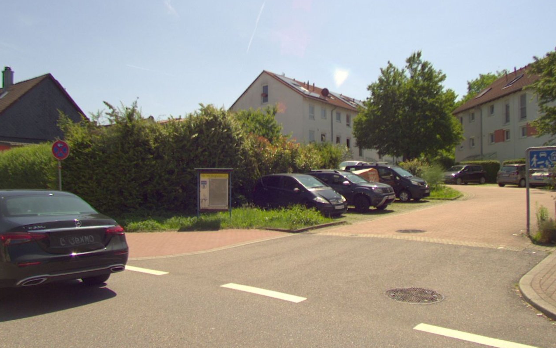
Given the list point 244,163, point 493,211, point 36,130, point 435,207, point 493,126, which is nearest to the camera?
point 493,211

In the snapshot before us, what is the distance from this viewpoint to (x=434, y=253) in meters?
8.63

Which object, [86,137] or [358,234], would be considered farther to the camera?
[86,137]

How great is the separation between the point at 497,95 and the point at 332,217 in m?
33.5

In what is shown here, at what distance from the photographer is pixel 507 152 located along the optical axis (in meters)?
41.2

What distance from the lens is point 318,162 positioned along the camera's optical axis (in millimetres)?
20774

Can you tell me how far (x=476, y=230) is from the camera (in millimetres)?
11491

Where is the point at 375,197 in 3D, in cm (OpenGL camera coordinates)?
(375, -87, -1704)

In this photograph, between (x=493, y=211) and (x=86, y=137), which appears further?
(x=493, y=211)

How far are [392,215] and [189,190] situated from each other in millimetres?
7652

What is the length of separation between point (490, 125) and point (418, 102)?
9.87 metres

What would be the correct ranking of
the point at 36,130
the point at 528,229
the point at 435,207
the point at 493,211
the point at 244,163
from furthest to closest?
1. the point at 36,130
2. the point at 435,207
3. the point at 244,163
4. the point at 493,211
5. the point at 528,229

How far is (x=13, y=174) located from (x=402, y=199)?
1782cm

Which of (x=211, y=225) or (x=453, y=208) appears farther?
(x=453, y=208)

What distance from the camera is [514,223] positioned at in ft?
42.0

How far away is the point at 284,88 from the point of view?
155 ft

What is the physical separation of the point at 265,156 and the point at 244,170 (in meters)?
1.18

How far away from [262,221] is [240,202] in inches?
155

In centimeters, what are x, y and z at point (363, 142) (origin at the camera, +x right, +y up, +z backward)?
(860, 301, -4430)

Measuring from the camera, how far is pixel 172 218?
45.1 feet

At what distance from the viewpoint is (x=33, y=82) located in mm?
32032

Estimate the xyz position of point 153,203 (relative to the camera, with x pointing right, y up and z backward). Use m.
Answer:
(-4.33, -1.02, -15.08)

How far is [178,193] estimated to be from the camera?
51.8ft
